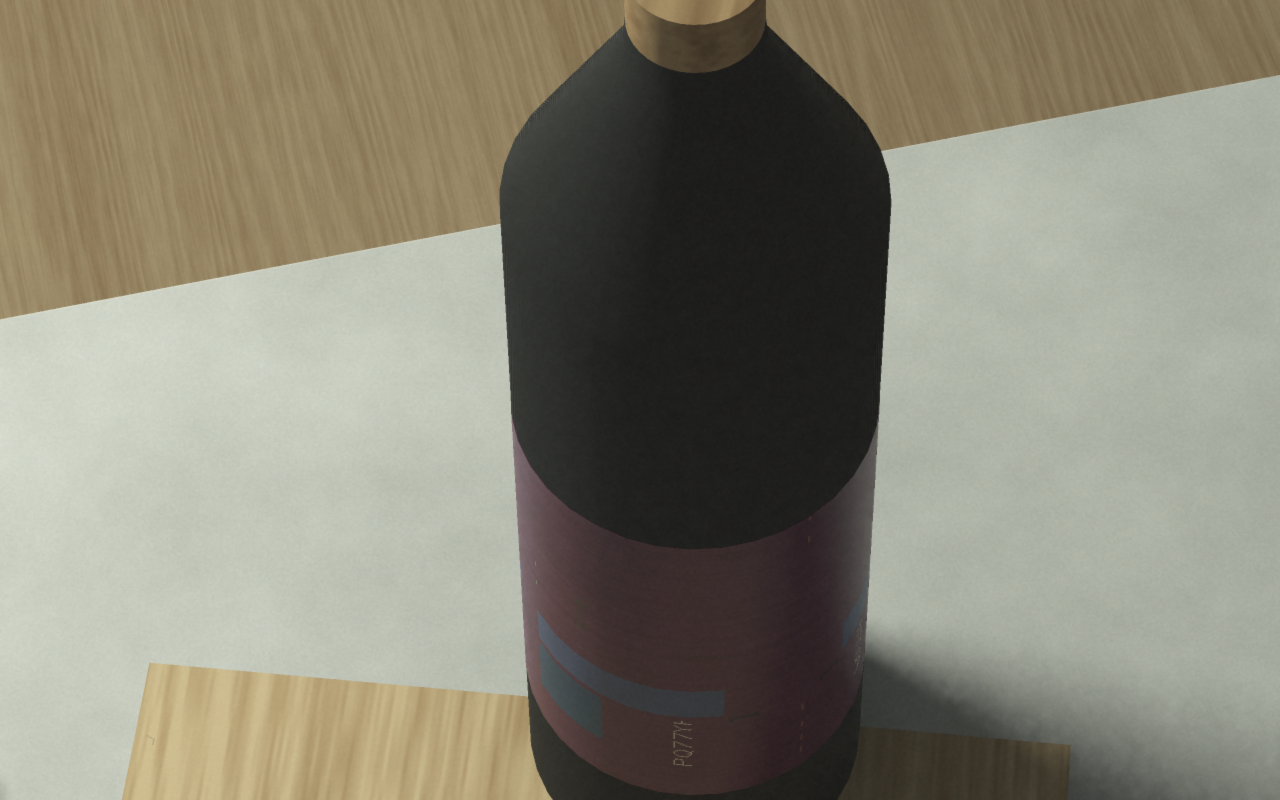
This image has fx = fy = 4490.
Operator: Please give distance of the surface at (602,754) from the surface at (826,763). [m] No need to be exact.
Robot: 0.06
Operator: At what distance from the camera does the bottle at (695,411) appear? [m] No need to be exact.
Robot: 1.00
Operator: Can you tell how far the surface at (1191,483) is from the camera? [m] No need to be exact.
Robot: 1.24
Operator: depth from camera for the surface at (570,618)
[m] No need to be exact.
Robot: 1.09
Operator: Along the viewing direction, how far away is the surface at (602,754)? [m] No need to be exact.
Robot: 1.14
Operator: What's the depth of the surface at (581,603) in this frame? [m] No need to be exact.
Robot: 1.08
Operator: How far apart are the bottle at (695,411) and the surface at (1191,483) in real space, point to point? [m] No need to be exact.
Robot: 0.28
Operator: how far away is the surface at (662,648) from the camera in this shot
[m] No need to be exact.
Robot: 1.08
